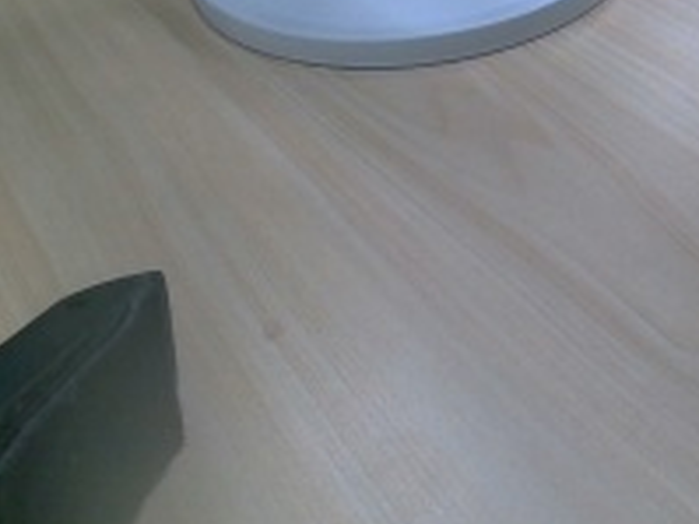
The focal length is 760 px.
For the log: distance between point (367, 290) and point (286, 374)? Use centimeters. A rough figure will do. 3 centimeters.
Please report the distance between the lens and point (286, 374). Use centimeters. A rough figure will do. 20 centimeters.
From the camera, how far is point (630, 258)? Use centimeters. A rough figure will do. 21 centimeters.
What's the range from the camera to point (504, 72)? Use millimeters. 273 millimeters.
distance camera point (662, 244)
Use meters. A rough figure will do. 0.21 meters.
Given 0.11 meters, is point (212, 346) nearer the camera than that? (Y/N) N.
